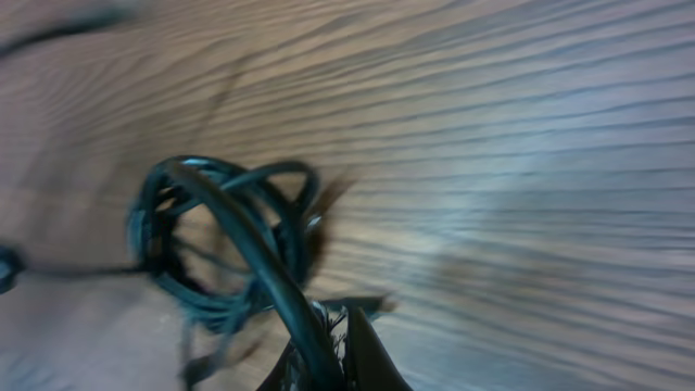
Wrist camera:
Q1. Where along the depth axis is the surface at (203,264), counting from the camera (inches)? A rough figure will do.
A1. roughly 10 in

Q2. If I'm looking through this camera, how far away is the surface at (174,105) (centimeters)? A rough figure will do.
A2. roughly 27 cm

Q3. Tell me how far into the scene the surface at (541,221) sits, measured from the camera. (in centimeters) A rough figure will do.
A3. roughly 15 cm

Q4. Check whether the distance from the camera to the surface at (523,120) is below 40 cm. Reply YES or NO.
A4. YES

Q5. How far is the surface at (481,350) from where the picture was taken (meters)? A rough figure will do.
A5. roughly 0.16 m

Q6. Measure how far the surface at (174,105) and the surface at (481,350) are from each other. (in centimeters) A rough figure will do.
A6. roughly 26 cm

